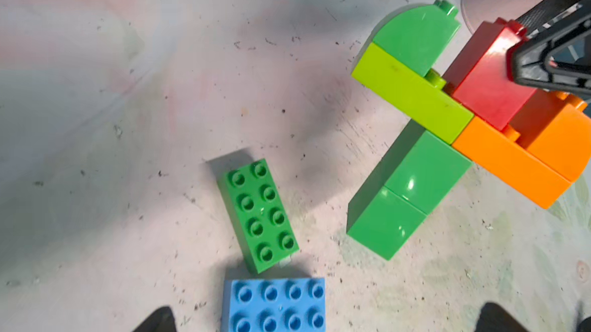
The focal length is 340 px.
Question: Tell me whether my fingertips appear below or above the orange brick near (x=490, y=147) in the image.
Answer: below

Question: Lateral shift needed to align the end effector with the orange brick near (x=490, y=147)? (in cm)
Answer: right by 8.7

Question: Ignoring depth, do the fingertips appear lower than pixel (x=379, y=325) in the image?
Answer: no

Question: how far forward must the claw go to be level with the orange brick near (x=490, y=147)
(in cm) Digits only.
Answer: 9.1

